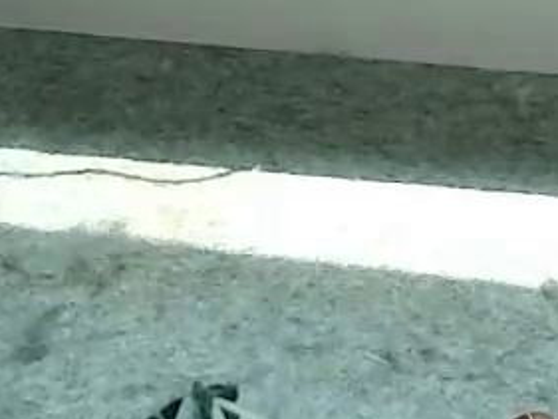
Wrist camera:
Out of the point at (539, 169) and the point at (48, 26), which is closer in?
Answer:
The point at (539, 169).
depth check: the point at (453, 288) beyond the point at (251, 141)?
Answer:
No.
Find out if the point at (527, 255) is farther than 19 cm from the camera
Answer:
Yes.
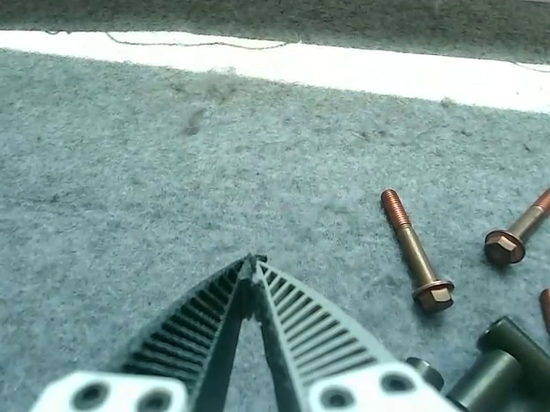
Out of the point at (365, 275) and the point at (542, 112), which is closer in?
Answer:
The point at (365, 275).
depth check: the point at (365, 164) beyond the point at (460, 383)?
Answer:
Yes.
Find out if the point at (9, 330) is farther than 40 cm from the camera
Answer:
No.
